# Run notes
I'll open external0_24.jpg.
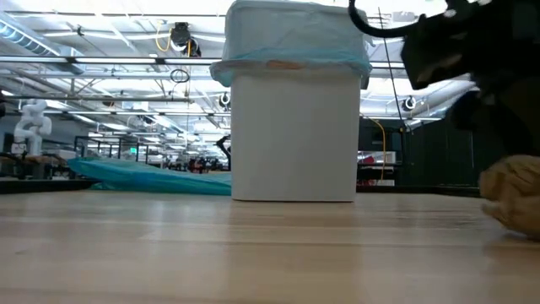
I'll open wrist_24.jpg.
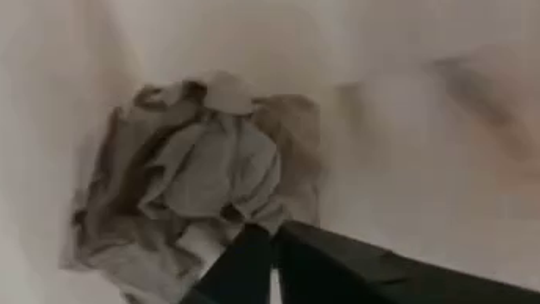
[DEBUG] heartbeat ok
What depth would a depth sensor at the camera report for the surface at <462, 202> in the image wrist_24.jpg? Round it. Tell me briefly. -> 13 centimeters from the camera.
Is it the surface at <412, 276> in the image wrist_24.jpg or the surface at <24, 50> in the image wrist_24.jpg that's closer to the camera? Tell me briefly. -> The surface at <412, 276> in the image wrist_24.jpg.
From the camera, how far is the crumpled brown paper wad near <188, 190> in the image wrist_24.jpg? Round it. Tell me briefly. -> Roughly 12 centimeters from the viewpoint.
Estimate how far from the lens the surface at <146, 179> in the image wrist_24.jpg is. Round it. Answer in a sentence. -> Its depth is about 12 centimeters.
